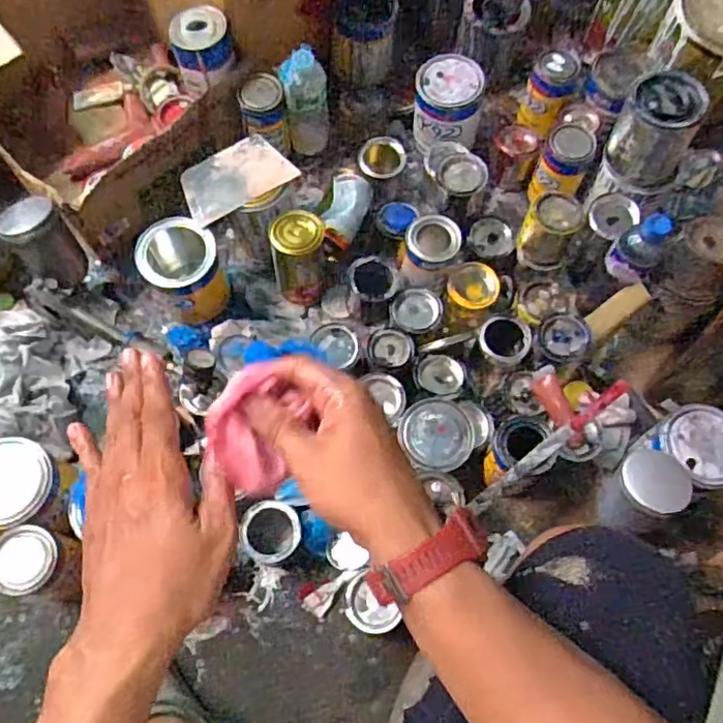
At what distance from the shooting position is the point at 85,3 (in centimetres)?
106.3

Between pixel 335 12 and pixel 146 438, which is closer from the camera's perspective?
pixel 146 438

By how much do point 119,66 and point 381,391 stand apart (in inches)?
28.99

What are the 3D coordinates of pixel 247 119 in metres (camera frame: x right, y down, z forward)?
(-0.170, -0.362, 0.953)

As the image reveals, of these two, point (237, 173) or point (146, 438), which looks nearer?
point (146, 438)

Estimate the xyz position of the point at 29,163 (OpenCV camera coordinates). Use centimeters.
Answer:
(-51.6, -30.6, 98.8)

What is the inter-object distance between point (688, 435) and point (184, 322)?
2.289 ft

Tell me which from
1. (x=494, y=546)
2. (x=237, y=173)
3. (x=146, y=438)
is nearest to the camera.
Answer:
(x=146, y=438)

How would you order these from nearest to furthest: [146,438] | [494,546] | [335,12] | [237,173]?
1. [146,438]
2. [494,546]
3. [237,173]
4. [335,12]

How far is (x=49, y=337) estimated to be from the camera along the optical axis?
0.895 meters

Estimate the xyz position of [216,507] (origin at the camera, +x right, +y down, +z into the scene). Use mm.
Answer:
(-87, 88, 377)

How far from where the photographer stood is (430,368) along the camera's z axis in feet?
2.776

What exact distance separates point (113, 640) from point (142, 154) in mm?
752

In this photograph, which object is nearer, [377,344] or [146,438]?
[146,438]

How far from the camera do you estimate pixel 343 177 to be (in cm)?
96.8

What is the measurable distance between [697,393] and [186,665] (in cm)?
75.4

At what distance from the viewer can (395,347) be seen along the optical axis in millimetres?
850

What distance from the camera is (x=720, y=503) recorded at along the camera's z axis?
825 mm

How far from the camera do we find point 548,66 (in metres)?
0.965

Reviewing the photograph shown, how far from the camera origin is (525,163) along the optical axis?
102.3cm

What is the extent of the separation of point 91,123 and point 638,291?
930 mm

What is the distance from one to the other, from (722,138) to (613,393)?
518 millimetres

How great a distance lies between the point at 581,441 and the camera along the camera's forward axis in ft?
2.586
